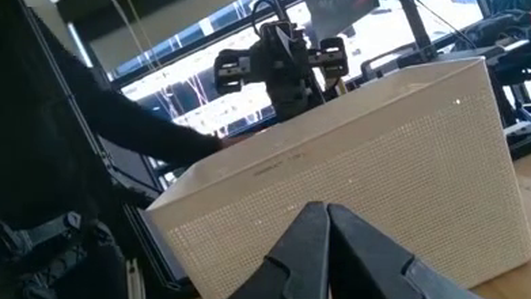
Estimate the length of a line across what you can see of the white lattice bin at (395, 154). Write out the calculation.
Real size ≈ 32.9 cm
Edges: (174, 249), (510, 158)
Size in pixels = √((510 - 174)² + (249 - 158)²) = 348 px
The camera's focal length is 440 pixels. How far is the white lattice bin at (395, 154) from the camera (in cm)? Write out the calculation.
Distance = focal length × real size / size in pixels = 440 × 32.9 / 348 = 41.6 cm
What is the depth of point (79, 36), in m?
3.833
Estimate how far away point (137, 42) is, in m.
3.801
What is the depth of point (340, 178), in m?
0.401
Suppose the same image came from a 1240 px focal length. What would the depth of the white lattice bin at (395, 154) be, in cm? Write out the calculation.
Distance = focal length × real size / size in pixels = 1240 × 32.9 / 348 = 117.2 cm
